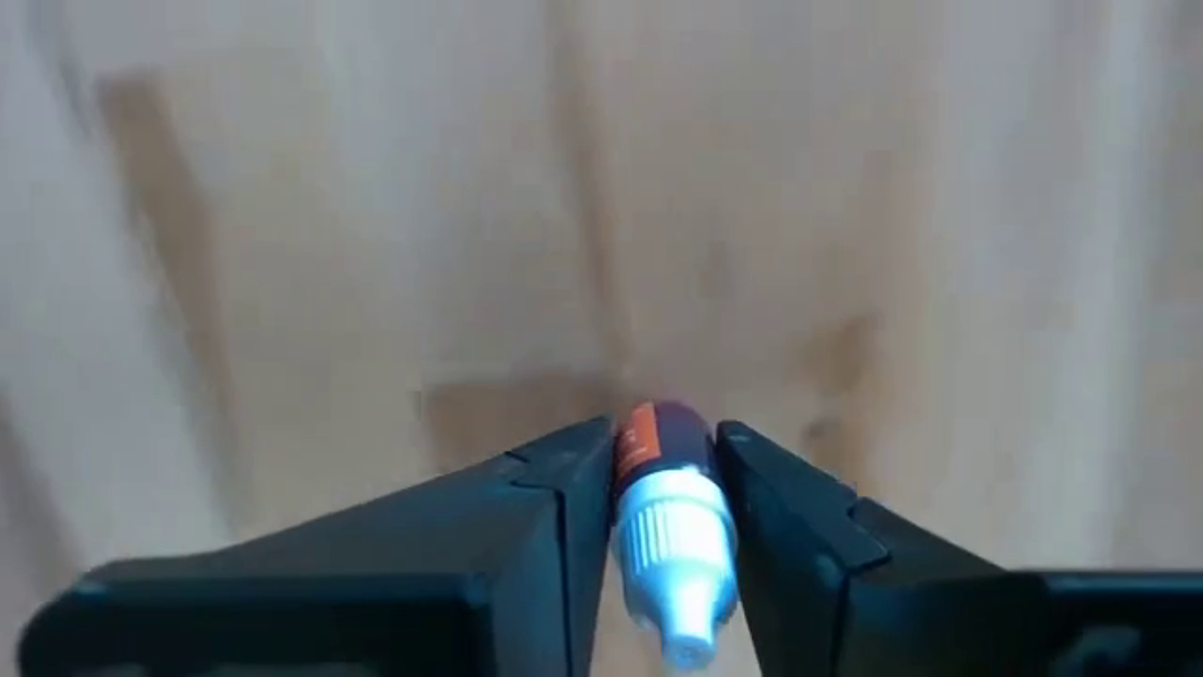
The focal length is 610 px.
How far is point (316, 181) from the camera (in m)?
0.112
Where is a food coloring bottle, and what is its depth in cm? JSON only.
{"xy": [662, 523], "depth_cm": 8.0}
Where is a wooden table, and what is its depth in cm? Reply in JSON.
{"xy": [301, 224], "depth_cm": 11.5}
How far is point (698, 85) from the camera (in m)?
0.102
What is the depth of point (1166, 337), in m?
0.109
